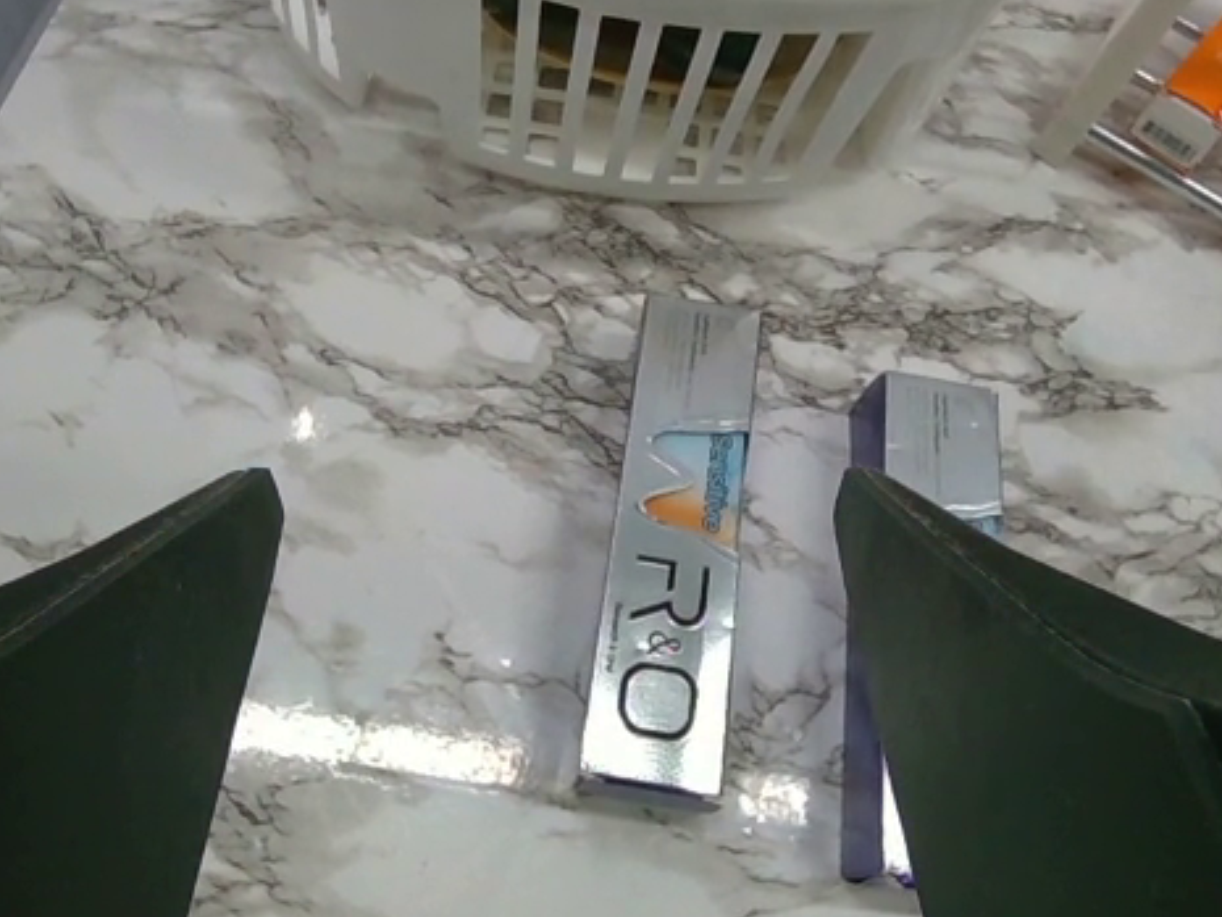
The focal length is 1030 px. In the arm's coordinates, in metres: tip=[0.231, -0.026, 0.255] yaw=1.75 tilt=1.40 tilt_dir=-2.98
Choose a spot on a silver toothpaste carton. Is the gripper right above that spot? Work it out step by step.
Silver toothpaste carton: at (655, 721)
Where the gripper would land: (481, 768)
Error right in the picture ≈ 0.054 m
Error up in the picture ≈ 0.010 m
Picture right, in the arm's axes = (cos(yaw), sin(yaw)) = (cos(1.75), sin(1.75)) = (-0.178, 0.984)
Picture up, in the arm's axes = (-sin(yaw), cos(yaw)) = (-0.984, -0.178)
Move = error right · picture right + error up · picture up = 0.054 · (-0.178, 0.984) + 0.010 · (-0.984, -0.178) = (-0.019, 0.051) m
Target = tip + move = (0.231, -0.026) + (-0.019, 0.051) = (0.212, 0.025) m
Length of the move = √((-0.019)² + 0.051²) = 0.054 m
Lined up (within 0.02 m)? 0.054 ≥ 0.02, so no
